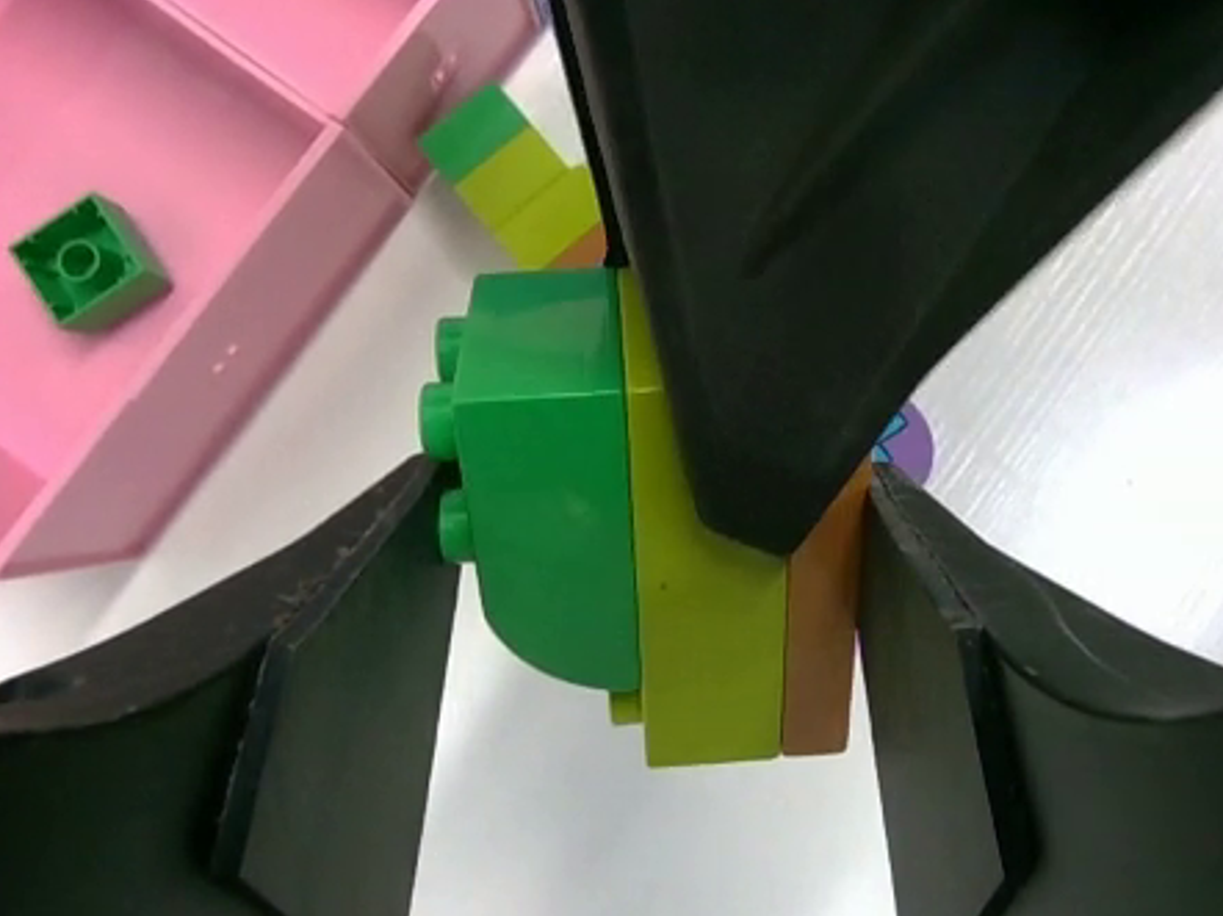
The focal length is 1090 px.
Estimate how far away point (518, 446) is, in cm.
12.2
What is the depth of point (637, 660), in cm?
14.1
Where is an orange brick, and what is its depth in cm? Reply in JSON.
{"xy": [825, 565], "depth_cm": 13.6}
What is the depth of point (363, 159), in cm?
31.6
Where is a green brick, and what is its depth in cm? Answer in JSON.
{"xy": [524, 408], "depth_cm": 12.0}
